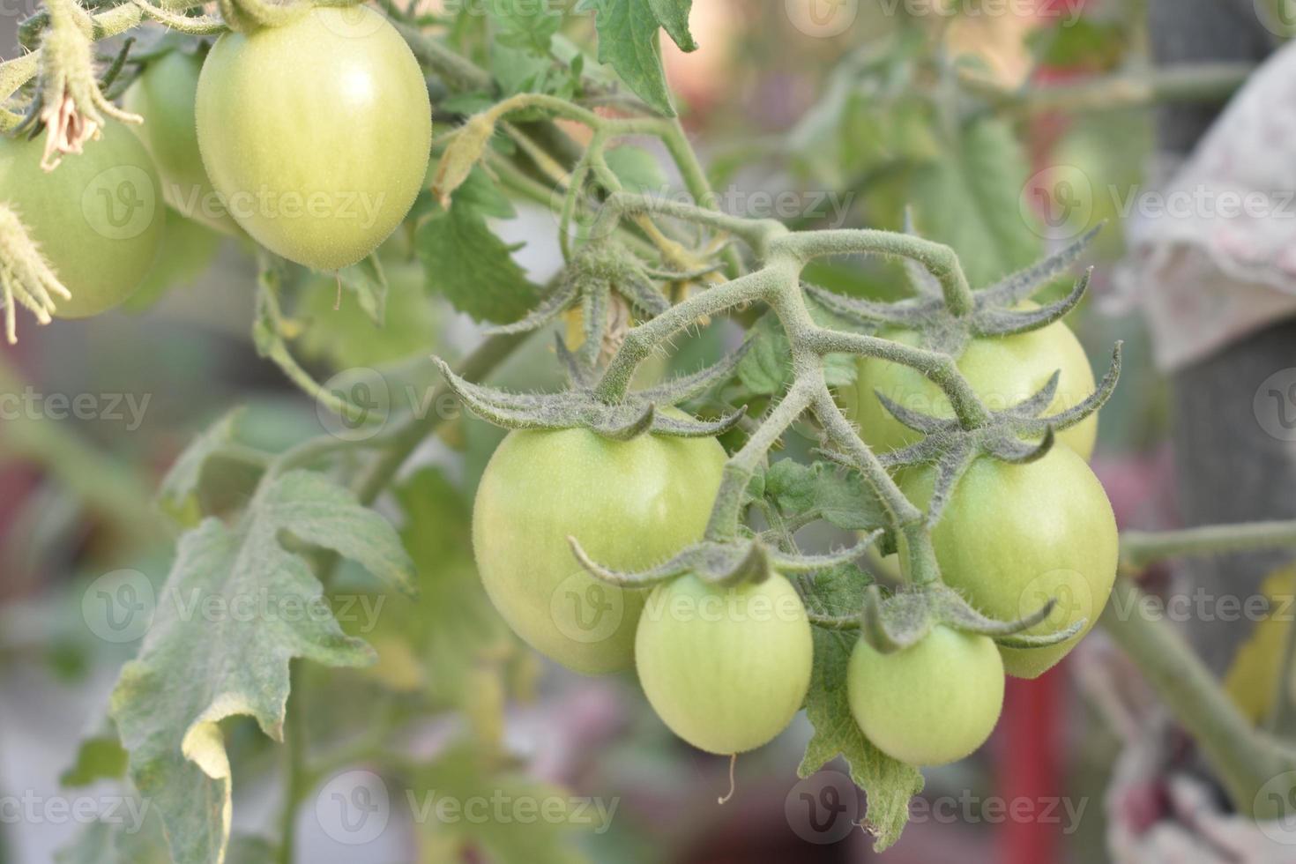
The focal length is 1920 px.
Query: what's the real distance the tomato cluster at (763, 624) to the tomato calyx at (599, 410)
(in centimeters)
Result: 5.3 cm or so.
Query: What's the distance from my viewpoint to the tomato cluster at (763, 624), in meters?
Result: Somewhere near 0.299 m.
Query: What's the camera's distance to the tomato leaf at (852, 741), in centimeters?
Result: 32.1 cm from the camera.
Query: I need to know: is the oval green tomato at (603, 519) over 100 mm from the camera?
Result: Yes.
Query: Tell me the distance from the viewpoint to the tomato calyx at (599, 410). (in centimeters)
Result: Close to 33.0 cm.
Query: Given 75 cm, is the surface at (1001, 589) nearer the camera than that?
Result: Yes.
